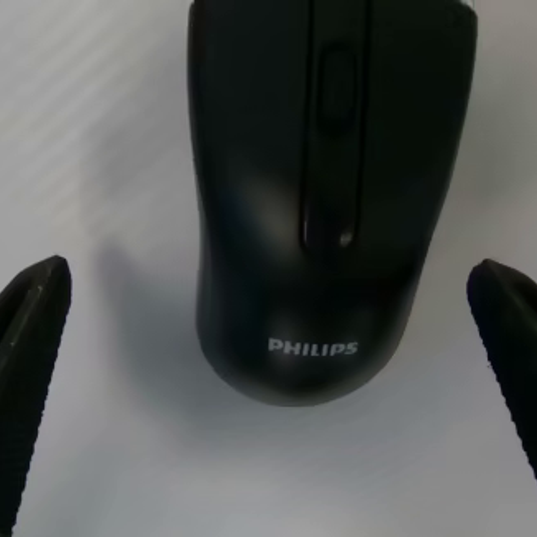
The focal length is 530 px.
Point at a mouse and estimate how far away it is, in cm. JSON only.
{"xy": [328, 79], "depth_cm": 10.3}
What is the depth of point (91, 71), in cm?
12.9
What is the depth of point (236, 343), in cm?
12.6
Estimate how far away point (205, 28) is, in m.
0.107
